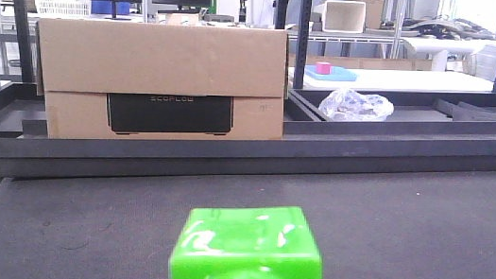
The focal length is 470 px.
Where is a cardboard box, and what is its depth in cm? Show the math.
Position in the image: (121, 79)
Edges: (42, 78), (284, 82)
Span in the image = √((284 - 42)² + (82 - 78)²) = 242 px
Physical span ≈ 44.7 cm
Distance = focal length × physical span / span in the image = 470 × 44.7 / 242 = 86.8 cm
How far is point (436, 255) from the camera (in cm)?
70.1
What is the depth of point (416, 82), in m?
2.308
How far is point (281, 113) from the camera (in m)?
0.939
